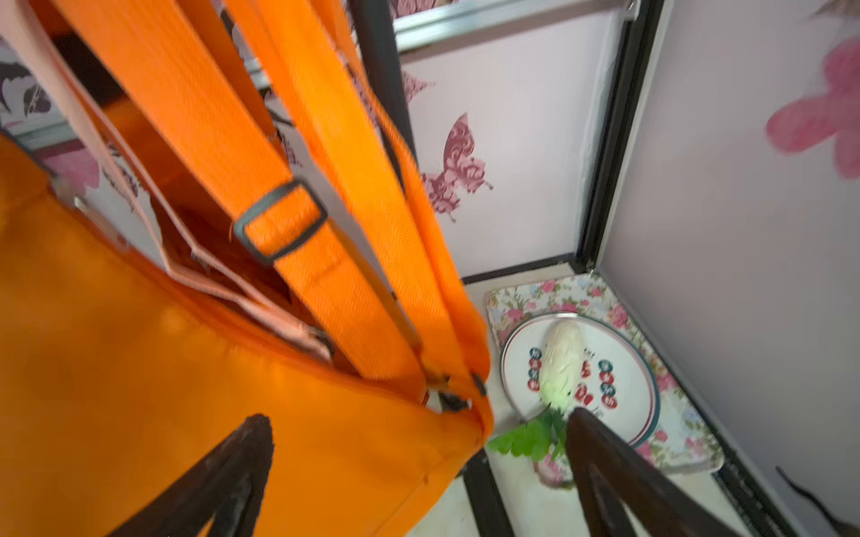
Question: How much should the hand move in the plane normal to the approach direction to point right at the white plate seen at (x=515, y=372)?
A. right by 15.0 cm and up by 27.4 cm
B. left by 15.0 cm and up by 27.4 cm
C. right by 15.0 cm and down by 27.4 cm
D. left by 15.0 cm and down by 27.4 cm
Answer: C

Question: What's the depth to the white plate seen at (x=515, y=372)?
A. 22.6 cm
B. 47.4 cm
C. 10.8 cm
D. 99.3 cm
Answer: B

